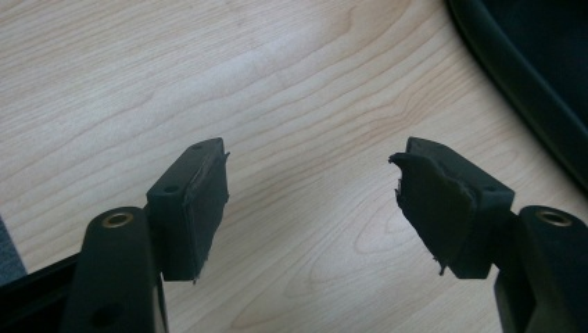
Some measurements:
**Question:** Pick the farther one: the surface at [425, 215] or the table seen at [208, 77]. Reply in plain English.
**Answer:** Measured from the camera, the farther of the surface at [425, 215] and the table seen at [208, 77] is the table seen at [208, 77].

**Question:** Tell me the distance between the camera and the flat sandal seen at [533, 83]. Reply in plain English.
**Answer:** The scene depth at the flat sandal seen at [533, 83] is 176 millimeters.

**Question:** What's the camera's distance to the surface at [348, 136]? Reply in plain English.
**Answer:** Relative to the camera, the surface at [348, 136] sits at a depth of 179 millimeters.

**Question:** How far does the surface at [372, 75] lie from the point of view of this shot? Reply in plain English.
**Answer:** Relative to the camera, the surface at [372, 75] sits at a depth of 188 millimeters.

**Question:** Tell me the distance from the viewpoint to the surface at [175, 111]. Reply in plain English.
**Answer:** The surface at [175, 111] appears at a camera distance of 167 millimeters.

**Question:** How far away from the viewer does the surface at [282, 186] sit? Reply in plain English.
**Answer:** Measured from the camera, the surface at [282, 186] is 168 millimeters away.

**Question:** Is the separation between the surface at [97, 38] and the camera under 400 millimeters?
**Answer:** yep

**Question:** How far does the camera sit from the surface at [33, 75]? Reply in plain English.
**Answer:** The surface at [33, 75] has a depth from the camera of 160 millimeters.

